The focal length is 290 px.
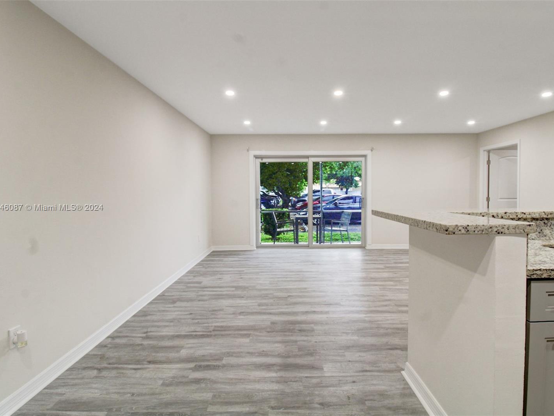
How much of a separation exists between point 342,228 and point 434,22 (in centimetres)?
459

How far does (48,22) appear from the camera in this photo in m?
2.00

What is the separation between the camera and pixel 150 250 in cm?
343

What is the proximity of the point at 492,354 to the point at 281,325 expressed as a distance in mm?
1792

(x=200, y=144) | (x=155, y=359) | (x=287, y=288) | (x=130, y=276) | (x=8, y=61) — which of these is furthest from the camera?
(x=200, y=144)

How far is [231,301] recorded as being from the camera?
3.25 metres

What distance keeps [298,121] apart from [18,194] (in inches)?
152

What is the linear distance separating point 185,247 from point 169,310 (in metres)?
1.65

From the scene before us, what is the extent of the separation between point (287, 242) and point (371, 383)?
453 cm

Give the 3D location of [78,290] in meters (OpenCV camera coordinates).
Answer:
(-1.46, 0.61, 2.25)

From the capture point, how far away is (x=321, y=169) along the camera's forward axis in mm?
6096

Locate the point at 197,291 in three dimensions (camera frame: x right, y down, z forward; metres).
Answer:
(-0.96, 1.01, 3.61)

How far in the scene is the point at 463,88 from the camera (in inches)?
127

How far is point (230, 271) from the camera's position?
4470mm

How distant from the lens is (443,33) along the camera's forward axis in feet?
7.00

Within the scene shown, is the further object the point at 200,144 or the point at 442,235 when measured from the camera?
the point at 200,144

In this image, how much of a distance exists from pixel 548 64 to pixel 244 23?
279 cm

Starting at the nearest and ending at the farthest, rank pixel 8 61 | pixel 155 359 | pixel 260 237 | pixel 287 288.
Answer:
pixel 8 61 → pixel 155 359 → pixel 287 288 → pixel 260 237

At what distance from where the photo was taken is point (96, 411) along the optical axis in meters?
1.65

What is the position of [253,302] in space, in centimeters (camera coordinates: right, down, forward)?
(-24, 102, 321)

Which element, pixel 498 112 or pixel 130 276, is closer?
pixel 130 276

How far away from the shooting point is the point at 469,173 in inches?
232

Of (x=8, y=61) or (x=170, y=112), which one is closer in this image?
(x=8, y=61)
